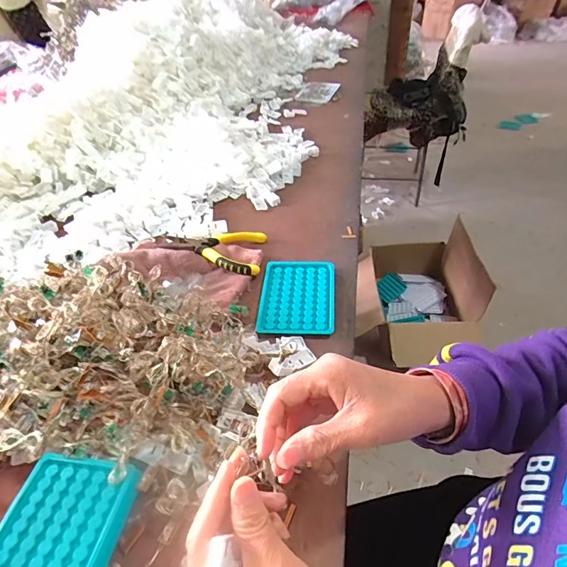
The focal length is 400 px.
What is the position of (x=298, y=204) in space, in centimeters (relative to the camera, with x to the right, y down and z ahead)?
(2.7, -14.0, 71.0)

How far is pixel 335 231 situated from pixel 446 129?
4.758 ft

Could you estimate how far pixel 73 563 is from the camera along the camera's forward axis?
0.31 metres

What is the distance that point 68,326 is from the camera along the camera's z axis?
402 millimetres

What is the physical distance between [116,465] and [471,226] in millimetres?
1773

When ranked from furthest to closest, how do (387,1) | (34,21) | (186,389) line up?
1. (387,1)
2. (34,21)
3. (186,389)

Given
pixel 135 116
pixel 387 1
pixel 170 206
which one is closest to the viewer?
pixel 170 206

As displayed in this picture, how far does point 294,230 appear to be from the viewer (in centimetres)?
65.1

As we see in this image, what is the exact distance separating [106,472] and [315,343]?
0.25m

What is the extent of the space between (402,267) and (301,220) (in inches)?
37.75

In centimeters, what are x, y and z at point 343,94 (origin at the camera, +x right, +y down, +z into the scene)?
(16.3, -51.4, 109.9)

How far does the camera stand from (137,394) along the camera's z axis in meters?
0.38

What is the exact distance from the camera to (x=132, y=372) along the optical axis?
1.238 feet

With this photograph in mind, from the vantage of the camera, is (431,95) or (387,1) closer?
(431,95)

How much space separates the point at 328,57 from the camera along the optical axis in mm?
1279

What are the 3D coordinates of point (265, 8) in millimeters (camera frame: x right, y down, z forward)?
(-64, -990, 1477)

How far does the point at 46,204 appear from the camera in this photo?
737mm

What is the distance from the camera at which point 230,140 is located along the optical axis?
0.82 meters

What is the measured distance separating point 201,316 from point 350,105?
2.551ft

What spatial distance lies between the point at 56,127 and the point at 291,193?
49.3 centimetres

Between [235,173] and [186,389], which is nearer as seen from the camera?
[186,389]

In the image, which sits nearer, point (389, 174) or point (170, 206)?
point (170, 206)

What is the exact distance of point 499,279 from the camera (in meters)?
1.60
